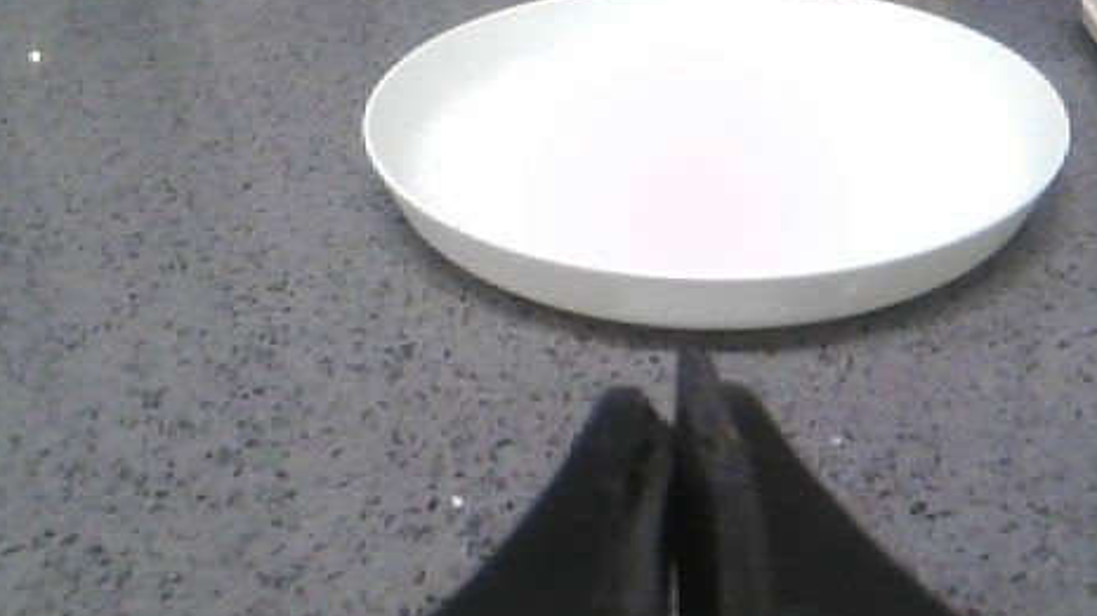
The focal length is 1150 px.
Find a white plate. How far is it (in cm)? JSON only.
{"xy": [664, 154], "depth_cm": 32.6}
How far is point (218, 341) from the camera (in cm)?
24.7
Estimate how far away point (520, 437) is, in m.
0.220
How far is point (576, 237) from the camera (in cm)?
28.4
